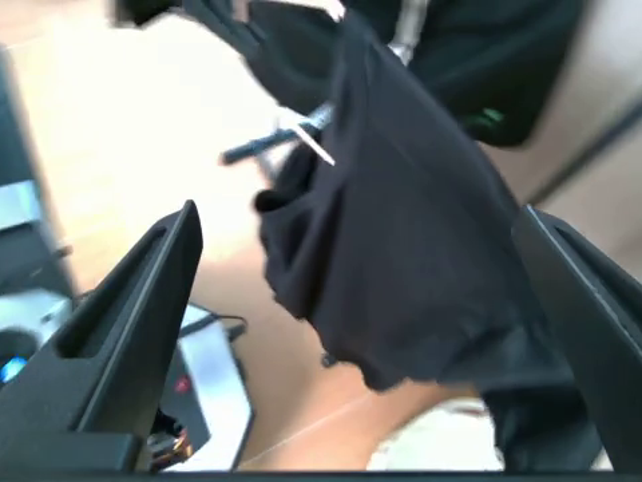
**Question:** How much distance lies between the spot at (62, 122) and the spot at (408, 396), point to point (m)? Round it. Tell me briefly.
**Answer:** Somewhere around 1.4 m.

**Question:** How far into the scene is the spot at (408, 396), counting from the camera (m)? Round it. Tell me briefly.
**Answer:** It's roughly 1.3 m from the lens.

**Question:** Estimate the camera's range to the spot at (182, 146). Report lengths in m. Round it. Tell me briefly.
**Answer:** Roughly 1.5 m from the viewpoint.

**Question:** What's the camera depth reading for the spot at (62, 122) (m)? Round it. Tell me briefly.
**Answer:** About 1.5 m from the camera.

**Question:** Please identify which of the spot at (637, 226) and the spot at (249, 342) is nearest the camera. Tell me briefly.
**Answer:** The spot at (637, 226) is in front.

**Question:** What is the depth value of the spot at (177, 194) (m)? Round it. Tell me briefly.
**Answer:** Close to 1.4 m.

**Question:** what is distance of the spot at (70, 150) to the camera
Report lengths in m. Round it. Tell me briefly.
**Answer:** Roughly 1.4 m.

